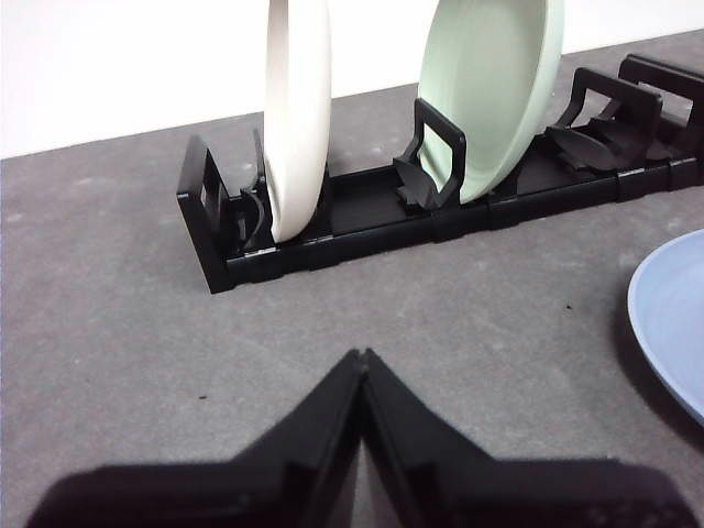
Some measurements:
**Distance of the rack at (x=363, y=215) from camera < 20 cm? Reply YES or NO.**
NO.

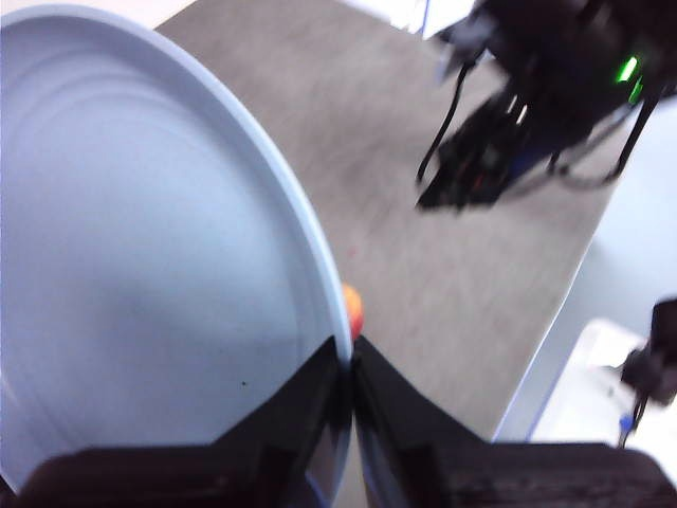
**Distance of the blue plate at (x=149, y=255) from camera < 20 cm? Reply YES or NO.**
YES.

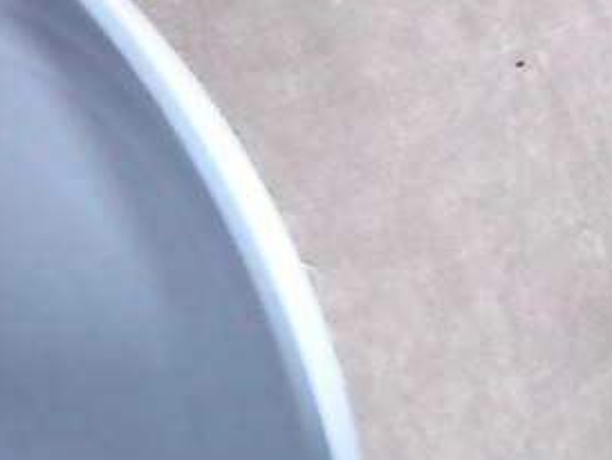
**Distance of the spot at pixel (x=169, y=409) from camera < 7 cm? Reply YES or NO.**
NO.

